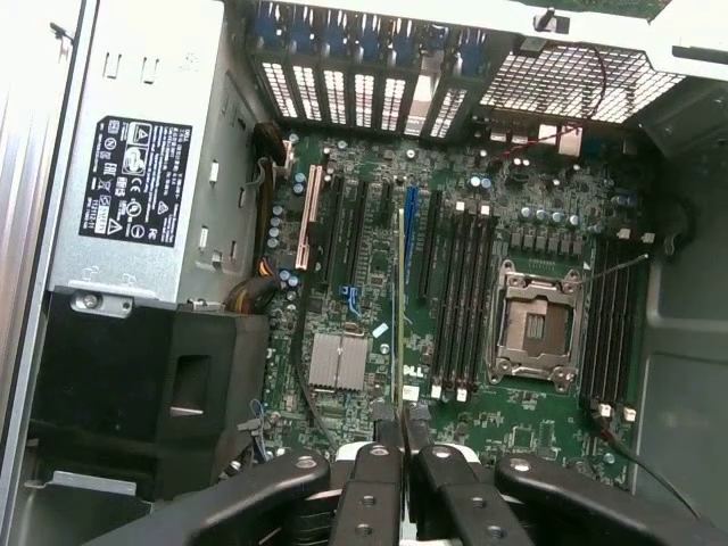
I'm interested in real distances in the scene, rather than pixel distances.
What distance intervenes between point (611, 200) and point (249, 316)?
31.1 cm

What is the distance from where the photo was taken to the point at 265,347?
0.343 meters

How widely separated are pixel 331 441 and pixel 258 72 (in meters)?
0.279

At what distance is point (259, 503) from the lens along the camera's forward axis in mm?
86

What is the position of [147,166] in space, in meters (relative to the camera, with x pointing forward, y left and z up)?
(0.230, 0.111, 0.058)

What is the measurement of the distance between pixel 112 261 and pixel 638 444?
0.402 m

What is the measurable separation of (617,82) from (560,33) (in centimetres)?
8.6

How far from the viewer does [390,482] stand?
0.304ft

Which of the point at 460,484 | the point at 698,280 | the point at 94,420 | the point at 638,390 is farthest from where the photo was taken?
the point at 638,390

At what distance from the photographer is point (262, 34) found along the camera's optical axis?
26.9 centimetres

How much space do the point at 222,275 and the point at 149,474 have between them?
125 millimetres

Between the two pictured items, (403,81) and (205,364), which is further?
(403,81)

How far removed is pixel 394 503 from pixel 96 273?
0.680ft

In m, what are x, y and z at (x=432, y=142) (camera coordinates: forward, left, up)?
(0.380, -0.060, 0.115)

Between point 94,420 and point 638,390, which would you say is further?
point 638,390

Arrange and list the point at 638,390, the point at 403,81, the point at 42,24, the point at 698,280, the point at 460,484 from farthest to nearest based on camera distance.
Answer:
the point at 42,24 → the point at 638,390 → the point at 698,280 → the point at 403,81 → the point at 460,484

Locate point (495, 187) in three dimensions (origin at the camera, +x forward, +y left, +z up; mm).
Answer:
(378, -112, 77)

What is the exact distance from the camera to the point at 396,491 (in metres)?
0.088

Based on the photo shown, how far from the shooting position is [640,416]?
36.0cm

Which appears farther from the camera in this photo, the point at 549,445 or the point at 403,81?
the point at 549,445

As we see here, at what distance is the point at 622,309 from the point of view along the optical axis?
370 mm

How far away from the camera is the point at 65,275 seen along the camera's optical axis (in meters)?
0.227

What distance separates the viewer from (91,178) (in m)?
0.230
